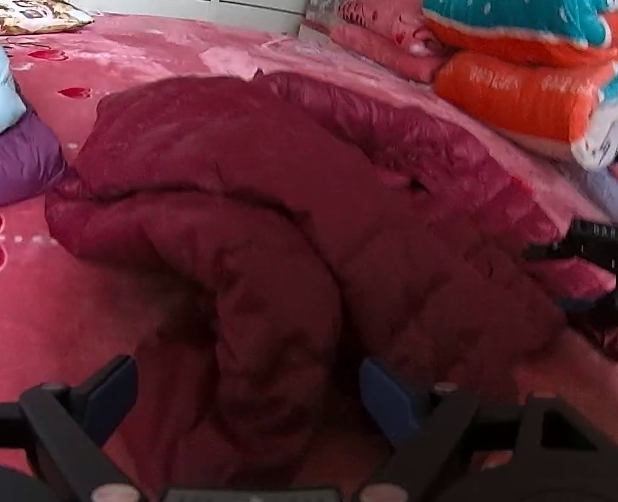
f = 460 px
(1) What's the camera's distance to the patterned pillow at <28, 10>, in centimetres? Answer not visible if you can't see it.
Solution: About 78.8 centimeters.
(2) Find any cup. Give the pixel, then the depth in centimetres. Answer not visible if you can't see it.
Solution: not visible
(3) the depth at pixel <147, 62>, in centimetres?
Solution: About 73.9 centimeters.
